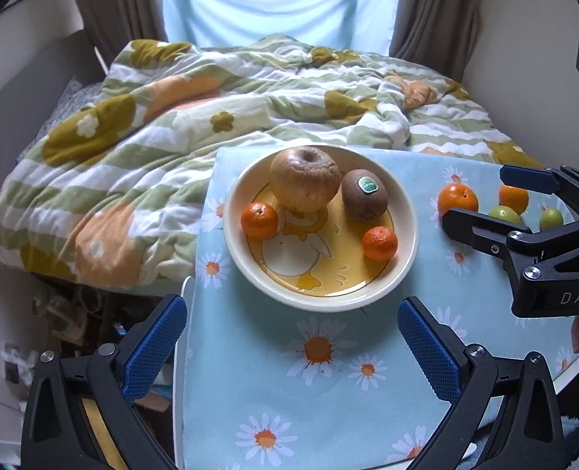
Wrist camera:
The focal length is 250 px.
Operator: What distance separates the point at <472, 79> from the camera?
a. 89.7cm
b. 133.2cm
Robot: a
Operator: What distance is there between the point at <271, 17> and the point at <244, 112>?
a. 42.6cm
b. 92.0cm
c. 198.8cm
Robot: b
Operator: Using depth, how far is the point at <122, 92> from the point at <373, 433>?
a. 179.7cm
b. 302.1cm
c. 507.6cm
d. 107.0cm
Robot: d
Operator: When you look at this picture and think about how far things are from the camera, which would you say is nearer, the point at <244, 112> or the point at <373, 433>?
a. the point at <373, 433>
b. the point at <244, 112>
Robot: a
